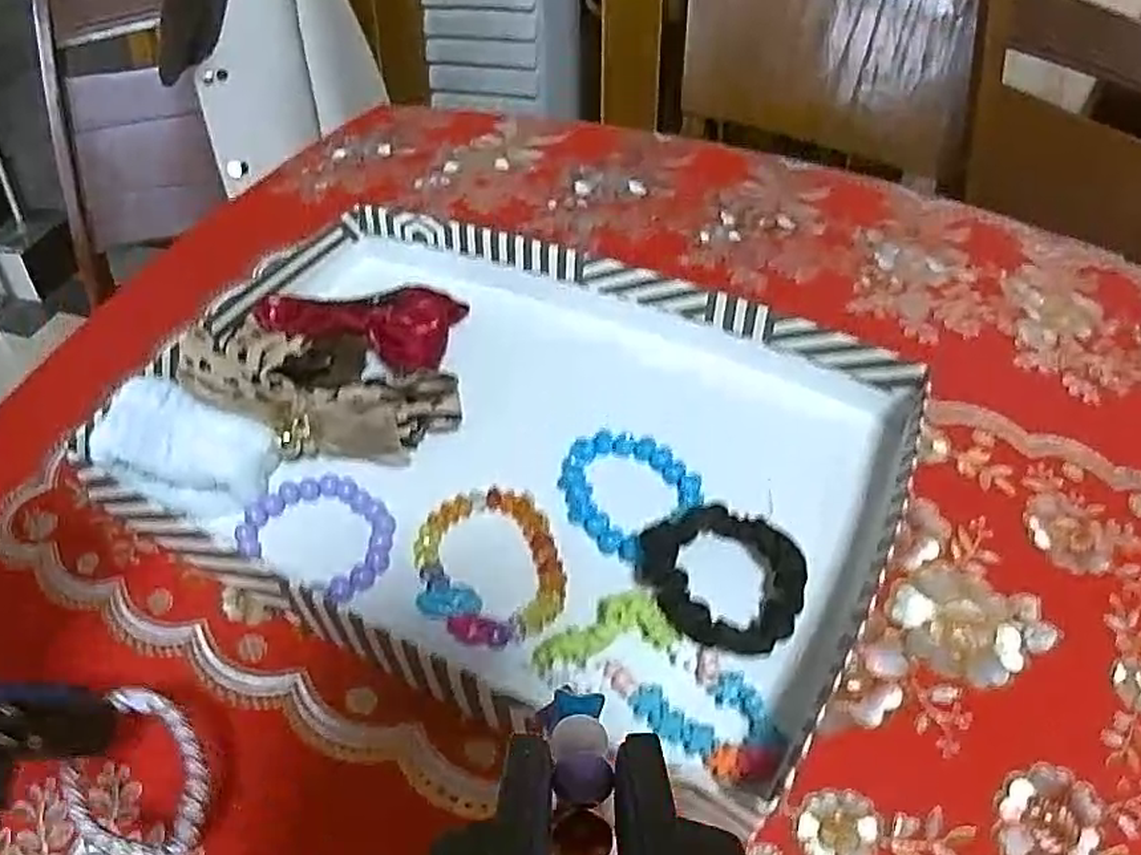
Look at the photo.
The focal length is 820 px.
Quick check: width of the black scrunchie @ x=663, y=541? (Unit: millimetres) That'd be about 64mm.
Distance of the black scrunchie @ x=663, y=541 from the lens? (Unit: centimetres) I'd say 30.3cm.
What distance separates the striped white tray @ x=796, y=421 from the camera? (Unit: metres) 0.364m, roughly.
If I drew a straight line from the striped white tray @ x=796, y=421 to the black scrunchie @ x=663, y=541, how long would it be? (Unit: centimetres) It's about 10.9cm.
